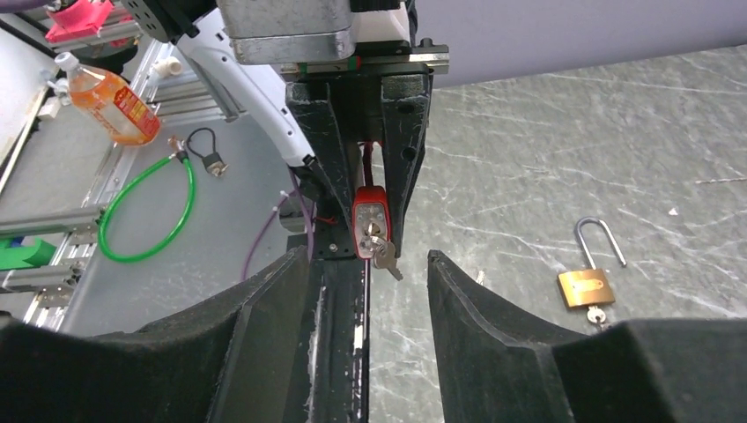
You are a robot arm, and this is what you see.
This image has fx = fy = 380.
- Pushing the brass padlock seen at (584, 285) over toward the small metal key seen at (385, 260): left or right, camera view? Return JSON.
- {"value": "left"}
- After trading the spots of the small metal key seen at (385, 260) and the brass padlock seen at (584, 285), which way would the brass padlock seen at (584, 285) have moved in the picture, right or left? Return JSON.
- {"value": "left"}
